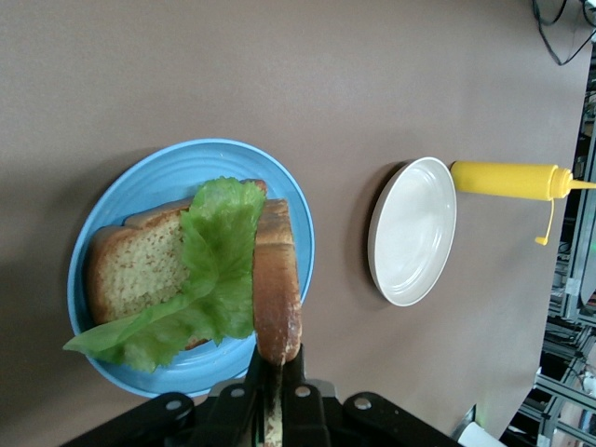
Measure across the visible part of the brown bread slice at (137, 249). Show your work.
Physical span ≈ 6.3 cm
Edges: (127, 218), (156, 303)
Span in pixels = √((156 − 127)² + (303 − 218)²) = 90 px
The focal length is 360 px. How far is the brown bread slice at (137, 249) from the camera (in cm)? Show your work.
Distance = focal length × physical span / span in pixels = 360 × 6.3 / 90 = 25.2 cm
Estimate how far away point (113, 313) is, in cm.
23.4
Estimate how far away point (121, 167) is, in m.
0.244
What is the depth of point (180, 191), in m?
0.268
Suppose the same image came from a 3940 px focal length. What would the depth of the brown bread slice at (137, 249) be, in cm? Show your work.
Distance = focal length × physical span / span in pixels = 3940 × 6.3 / 90 = 275.8 cm
